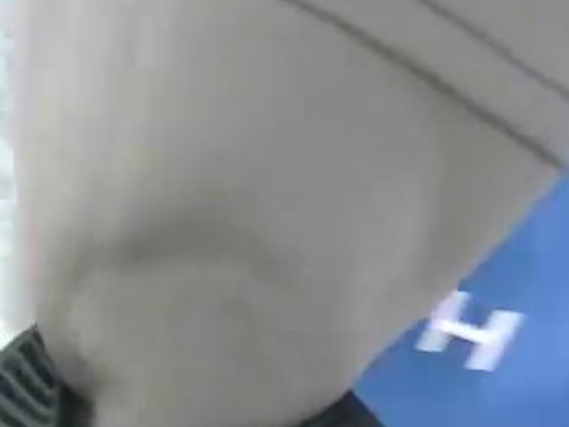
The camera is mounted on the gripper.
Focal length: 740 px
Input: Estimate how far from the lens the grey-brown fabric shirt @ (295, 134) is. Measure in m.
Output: 0.130 metres.
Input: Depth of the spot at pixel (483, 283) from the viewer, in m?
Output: 0.197 metres.
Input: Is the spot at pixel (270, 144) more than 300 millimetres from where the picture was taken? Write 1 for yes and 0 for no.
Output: 0
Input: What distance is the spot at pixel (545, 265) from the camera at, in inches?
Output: 7.6 inches.
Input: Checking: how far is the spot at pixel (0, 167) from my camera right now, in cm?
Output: 22.7 centimetres.
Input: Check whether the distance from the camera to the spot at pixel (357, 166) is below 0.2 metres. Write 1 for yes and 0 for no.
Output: 1
